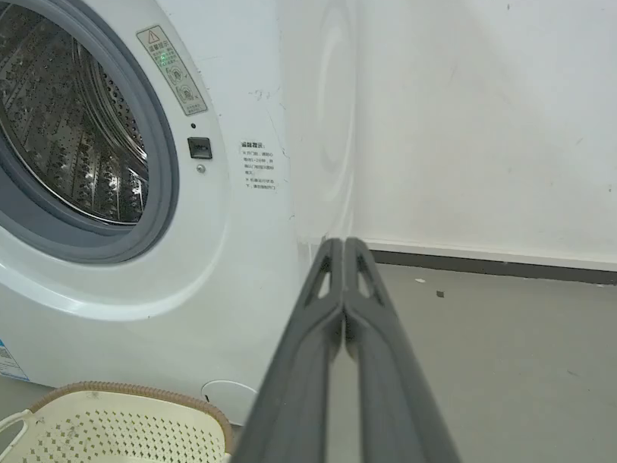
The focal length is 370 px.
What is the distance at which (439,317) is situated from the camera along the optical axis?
814 mm

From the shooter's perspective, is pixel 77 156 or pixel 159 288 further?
pixel 77 156

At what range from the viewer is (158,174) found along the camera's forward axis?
0.412 m

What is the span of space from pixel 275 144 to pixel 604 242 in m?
0.865

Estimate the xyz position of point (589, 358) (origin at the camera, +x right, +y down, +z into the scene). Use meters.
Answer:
(0.553, 0.251, 0.686)

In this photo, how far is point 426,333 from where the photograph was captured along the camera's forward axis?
2.553 feet

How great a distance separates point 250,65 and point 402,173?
606 millimetres

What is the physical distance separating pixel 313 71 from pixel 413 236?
617 mm

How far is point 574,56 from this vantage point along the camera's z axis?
25.84 inches

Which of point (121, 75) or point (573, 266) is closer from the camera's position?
point (121, 75)

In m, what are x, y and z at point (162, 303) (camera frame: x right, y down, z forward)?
(-0.192, 0.095, 0.509)

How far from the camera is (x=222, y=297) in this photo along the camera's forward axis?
45.7cm

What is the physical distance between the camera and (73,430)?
56.1cm

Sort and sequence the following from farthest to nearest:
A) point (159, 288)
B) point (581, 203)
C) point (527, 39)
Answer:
point (581, 203), point (527, 39), point (159, 288)

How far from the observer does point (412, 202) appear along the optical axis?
0.883 meters

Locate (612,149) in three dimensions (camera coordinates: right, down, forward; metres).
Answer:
(0.627, -0.169, 0.714)

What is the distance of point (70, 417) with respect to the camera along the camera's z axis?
55.2 centimetres

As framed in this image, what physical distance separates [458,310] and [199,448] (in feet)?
1.932

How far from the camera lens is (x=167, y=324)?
1.674 feet

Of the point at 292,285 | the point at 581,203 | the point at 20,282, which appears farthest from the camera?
the point at 581,203

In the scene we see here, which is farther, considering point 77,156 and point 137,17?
point 77,156

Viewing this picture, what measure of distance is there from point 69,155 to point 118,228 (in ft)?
0.669

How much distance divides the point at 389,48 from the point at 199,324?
0.623m
